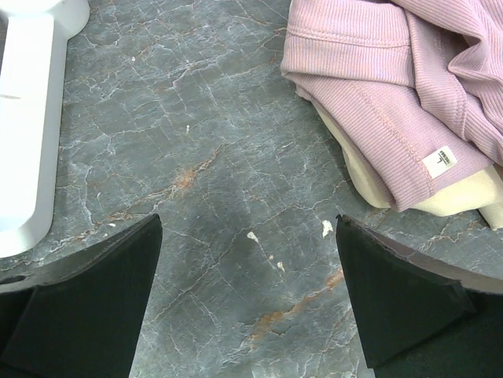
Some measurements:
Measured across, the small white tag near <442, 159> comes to 1.6 centimetres.
